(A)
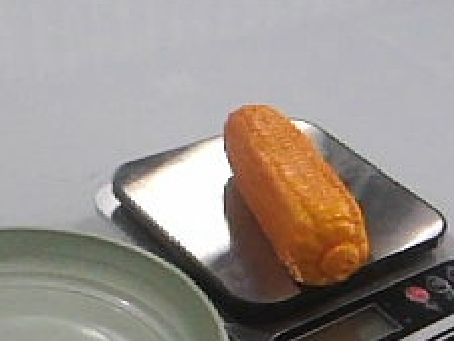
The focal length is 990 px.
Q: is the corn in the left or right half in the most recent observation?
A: right
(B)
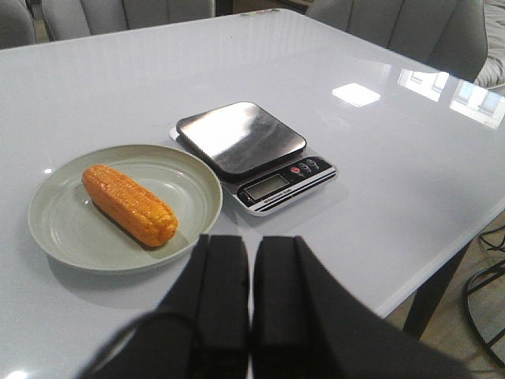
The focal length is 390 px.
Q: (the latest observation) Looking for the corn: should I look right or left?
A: left
